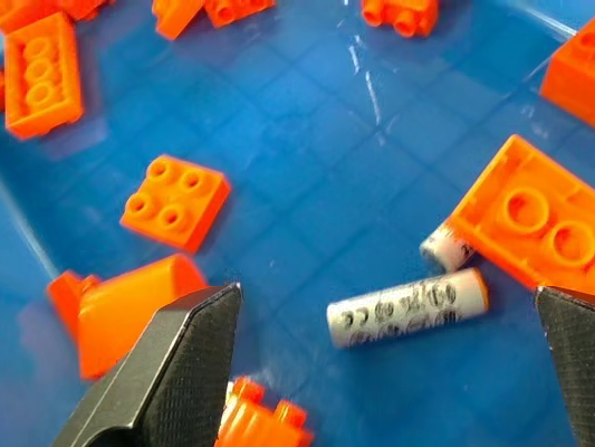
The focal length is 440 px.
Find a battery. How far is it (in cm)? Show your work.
Pixel: (433, 302)
Edges: (330, 328), (485, 289)
Size in the image = sqrt((485 - 330)**2 + (328 - 289)**2) = 160 px
True size ~ 4.5 cm
Distance from the camera = focal length * true size / size in the image = 440 * 4.5 / 160 = 12.4 cm
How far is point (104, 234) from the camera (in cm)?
16.3
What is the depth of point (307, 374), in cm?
13.2
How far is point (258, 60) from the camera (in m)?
0.192
